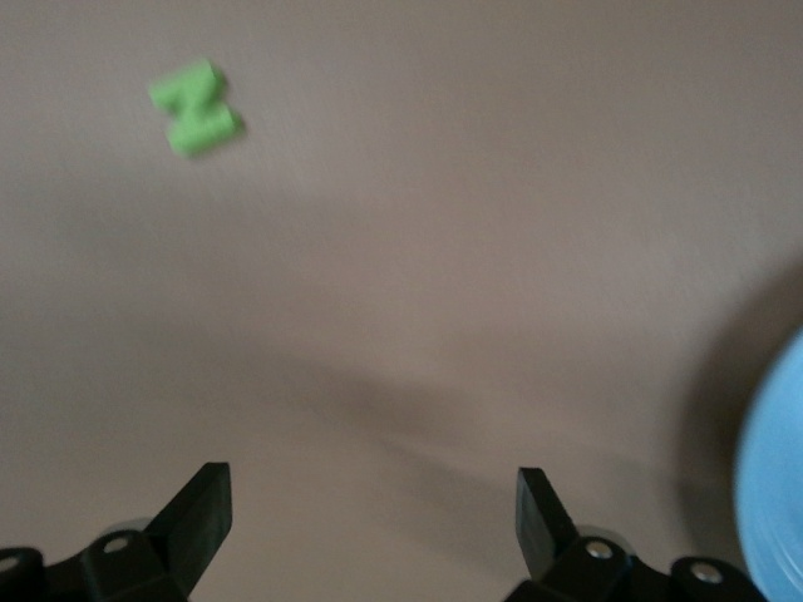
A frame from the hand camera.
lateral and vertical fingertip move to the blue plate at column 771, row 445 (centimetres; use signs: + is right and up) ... [+15.6, +0.4]
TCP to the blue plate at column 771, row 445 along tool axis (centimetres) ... 2.8
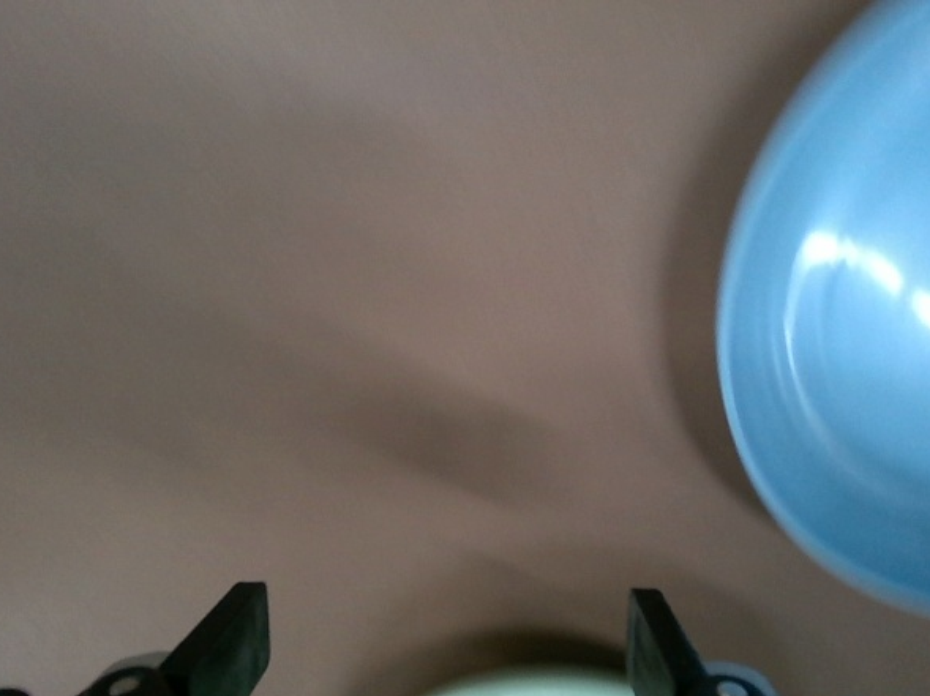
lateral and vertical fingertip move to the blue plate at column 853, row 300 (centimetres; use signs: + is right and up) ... [+12.1, +8.6]
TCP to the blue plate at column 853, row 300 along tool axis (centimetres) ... 2.8
